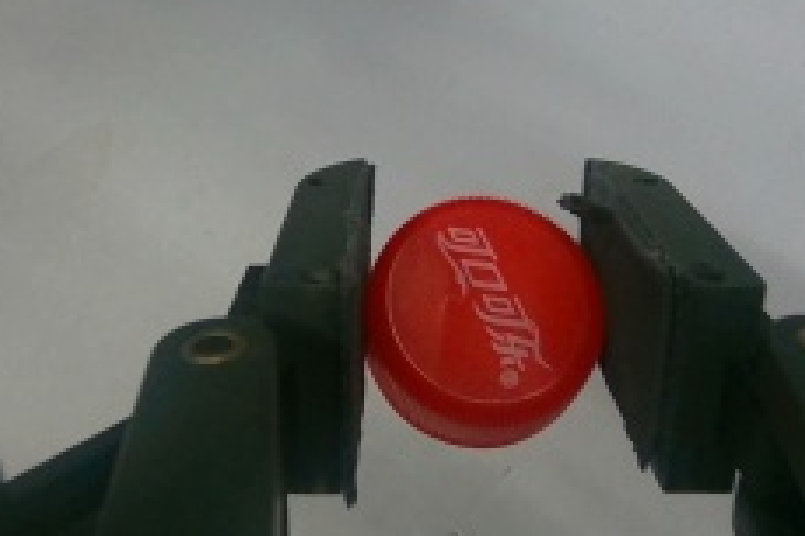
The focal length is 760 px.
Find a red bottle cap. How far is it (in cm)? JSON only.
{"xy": [481, 324], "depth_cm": 8.4}
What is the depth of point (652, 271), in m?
0.08
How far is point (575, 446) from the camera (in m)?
0.16
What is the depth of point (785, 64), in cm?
17.9
